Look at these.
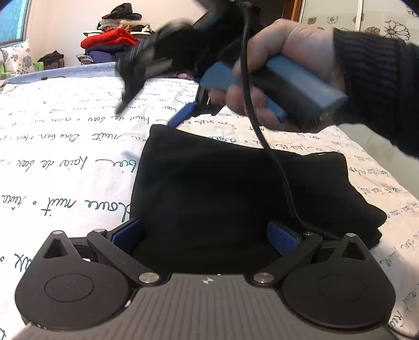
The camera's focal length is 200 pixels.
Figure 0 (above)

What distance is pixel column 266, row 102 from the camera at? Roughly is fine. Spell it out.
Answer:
Thirteen centimetres.
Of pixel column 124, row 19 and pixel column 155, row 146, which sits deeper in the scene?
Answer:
Pixel column 124, row 19.
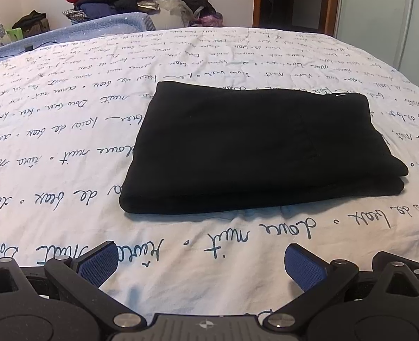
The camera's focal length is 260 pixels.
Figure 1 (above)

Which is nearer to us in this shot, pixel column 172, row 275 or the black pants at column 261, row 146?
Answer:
Pixel column 172, row 275.
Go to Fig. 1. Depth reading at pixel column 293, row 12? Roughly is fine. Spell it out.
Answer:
Three hundred forty-eight centimetres.
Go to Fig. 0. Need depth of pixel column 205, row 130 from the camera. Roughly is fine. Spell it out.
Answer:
Thirty-two centimetres.
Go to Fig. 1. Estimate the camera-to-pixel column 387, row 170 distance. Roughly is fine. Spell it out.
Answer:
Twenty-two centimetres.
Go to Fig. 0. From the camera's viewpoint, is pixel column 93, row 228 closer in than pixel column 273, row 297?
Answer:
No.
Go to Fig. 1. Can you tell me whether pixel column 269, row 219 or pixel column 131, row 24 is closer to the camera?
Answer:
Pixel column 269, row 219.
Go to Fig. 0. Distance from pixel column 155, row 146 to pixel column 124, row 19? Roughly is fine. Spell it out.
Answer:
Two hundred twenty-two centimetres.
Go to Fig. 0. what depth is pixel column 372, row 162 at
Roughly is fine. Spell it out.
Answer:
Thirty-eight centimetres.
